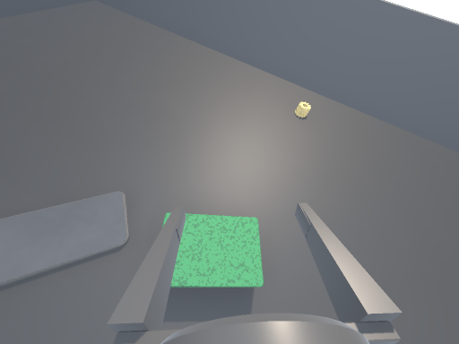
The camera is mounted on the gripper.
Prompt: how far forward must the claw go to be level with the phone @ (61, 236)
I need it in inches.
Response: 1.4

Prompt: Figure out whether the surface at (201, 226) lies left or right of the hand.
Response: left

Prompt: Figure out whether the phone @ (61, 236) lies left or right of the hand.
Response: left

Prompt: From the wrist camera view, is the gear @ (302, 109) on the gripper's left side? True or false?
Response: false

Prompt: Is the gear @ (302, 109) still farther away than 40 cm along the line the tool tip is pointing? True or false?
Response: false

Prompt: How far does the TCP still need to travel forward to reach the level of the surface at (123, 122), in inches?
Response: 8.5

